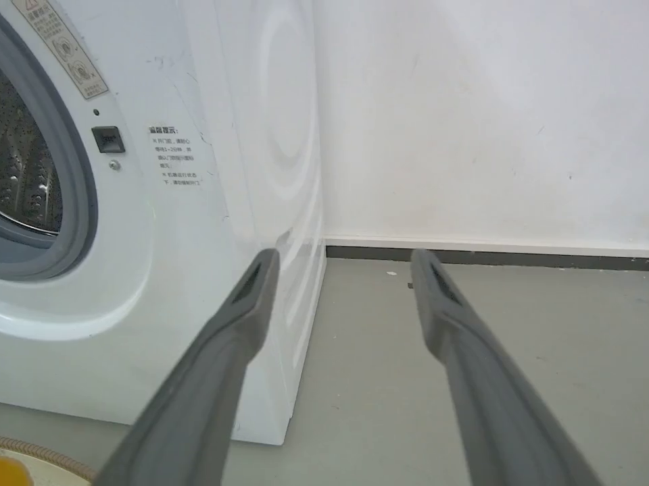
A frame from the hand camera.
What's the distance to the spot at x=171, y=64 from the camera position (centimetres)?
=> Roughly 22.1 centimetres
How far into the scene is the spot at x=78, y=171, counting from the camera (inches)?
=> Roughly 11.9 inches
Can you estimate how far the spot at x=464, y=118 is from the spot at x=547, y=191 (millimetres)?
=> Roughly 267 millimetres
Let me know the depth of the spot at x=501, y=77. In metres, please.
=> Roughly 0.634 metres
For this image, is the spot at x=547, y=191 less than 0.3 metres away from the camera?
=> Nope
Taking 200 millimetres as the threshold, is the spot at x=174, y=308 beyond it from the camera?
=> Yep
